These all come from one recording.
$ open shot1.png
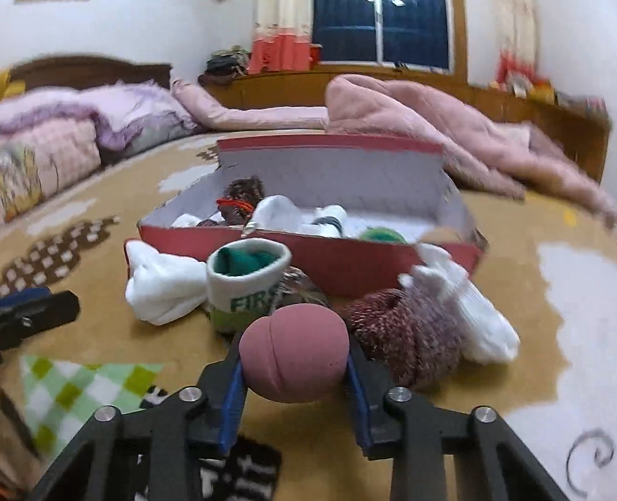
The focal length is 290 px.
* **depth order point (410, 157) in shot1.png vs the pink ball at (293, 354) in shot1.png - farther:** Point (410, 157) in shot1.png
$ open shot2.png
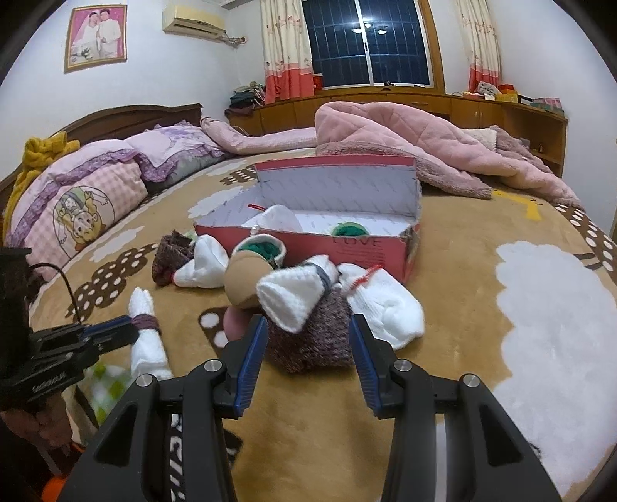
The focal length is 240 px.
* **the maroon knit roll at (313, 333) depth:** 15.1cm
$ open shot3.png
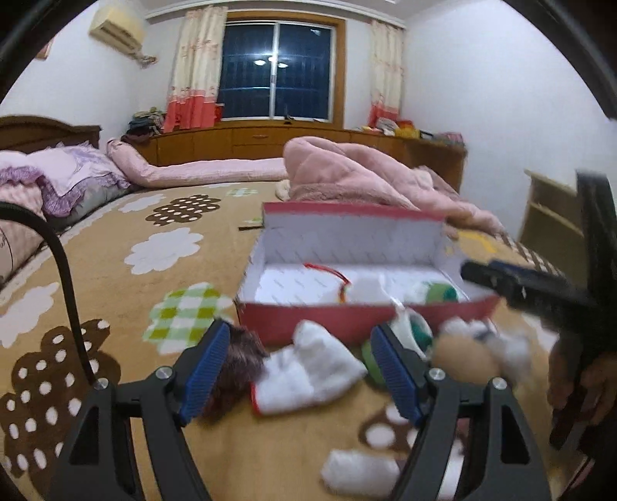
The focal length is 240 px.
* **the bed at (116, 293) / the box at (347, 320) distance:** 31.6cm
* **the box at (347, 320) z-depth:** 18.6cm
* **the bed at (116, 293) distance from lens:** 26.8cm
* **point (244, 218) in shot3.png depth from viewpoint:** 51.8cm
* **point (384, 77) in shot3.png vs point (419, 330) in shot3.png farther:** Point (384, 77) in shot3.png
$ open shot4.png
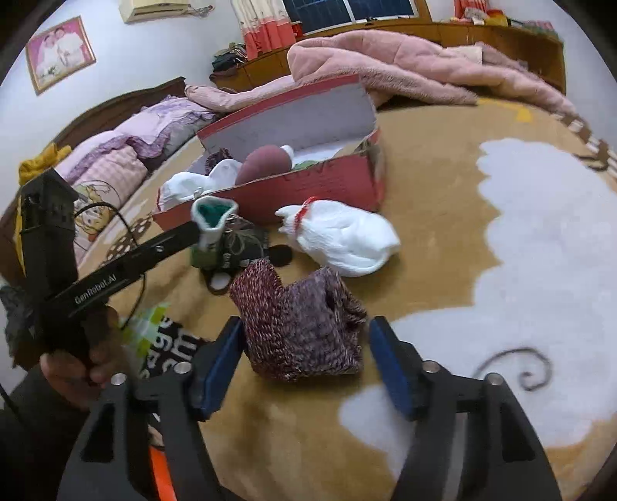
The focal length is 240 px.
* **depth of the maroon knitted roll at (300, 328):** 10.2cm
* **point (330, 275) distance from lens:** 10.8cm
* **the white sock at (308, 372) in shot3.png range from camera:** 15.0cm
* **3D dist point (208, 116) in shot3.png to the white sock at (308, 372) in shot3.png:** 250.9cm
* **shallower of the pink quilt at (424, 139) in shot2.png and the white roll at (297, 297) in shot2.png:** The white roll
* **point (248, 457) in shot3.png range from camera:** 11.5cm
